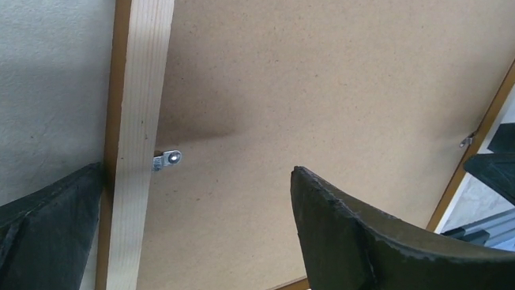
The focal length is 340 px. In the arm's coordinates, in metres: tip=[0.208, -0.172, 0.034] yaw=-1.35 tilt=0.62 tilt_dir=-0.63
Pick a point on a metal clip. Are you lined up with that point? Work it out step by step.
Metal clip: at (169, 158)
Going straight down, the gripper lands at: (180, 152)
Gap right in the image ≈ -0.006 m
Gap up in the image ≈ -0.002 m
Image right, in the arm's axes = (cos(yaw), sin(yaw)) = (cos(-1.35), sin(-1.35)) = (0.219, -0.976)
Image up, in the arm's axes = (-sin(yaw), cos(yaw)) = (0.976, 0.219)
Move = gap right · image right + gap up · image up = -0.006 · (0.219, -0.976) + (-0.002) · (0.976, 0.219) = (-0.003, 0.005) m
New position = tip + move = (0.208, -0.172) + (-0.003, 0.005) = (0.205, -0.167) m
Length of the move = √((-0.003)² + 0.005²) = 0.006 m
Lined up (within 0.02 m)? 0.006 < 0.02, so yes
